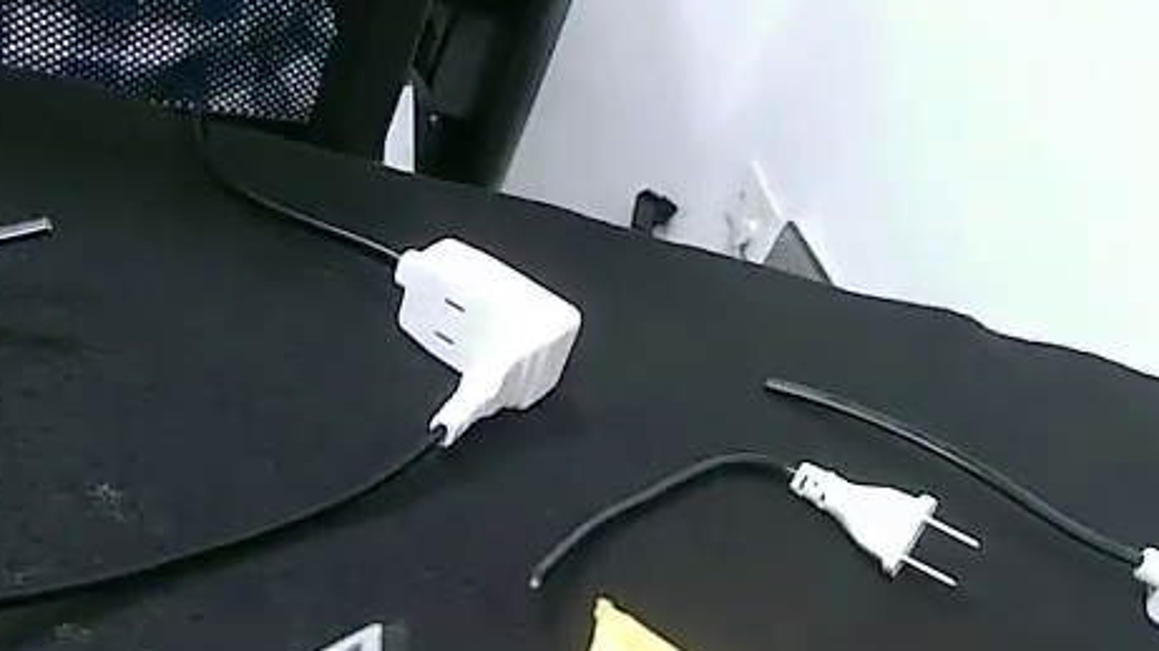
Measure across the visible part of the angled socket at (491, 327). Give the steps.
Real span: about 5.2 cm
Edges: (464, 242), (517, 410)
Span in the image = sqrt((517 - 464)^2 + (410 - 242)^2) = 176 px
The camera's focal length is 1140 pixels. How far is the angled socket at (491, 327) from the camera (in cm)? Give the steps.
Distance = focal length * real span / span in the image = 1140 * 5.2 / 176 = 33.7 cm
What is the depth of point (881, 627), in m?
0.298
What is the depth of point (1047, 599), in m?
0.333
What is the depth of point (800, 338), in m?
0.407
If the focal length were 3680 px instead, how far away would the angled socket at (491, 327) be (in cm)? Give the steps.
Distance = focal length * real span / span in the image = 3680 * 5.2 / 176 = 108.7 cm
